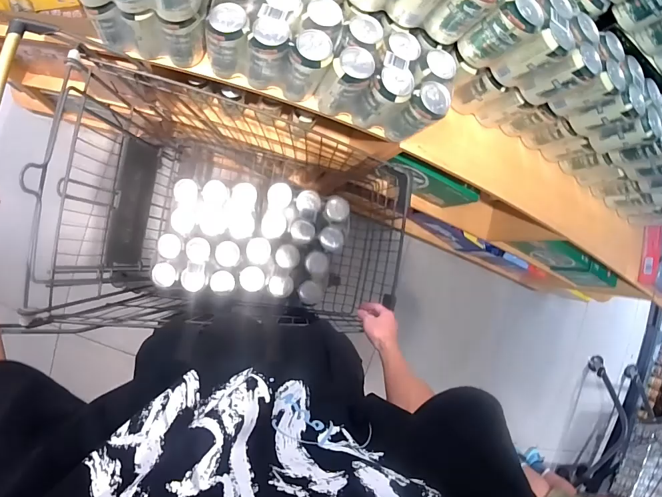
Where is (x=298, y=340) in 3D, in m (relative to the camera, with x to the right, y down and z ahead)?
(-0.046, 0.135, 0.594)

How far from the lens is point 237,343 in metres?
0.557

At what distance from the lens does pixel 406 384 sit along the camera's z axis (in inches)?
22.73

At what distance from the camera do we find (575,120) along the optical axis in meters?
0.652

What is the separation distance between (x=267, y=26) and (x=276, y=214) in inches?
16.97

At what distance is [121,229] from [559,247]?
110.6 cm

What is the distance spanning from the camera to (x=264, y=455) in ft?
1.024

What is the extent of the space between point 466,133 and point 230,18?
0.505 meters

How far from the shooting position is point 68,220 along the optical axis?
112.7 cm

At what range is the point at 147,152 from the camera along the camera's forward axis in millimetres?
784

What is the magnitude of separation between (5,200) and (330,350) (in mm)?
1532

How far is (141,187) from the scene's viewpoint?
768 mm

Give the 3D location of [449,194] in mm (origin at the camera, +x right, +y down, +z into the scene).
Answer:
(320, -143, 1058)

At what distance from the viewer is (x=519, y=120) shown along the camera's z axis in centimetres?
72.9

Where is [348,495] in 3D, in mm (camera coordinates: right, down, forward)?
(22, 187, 275)

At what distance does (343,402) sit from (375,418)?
1.99 inches

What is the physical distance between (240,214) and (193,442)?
643 mm

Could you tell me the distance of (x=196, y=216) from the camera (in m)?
0.846
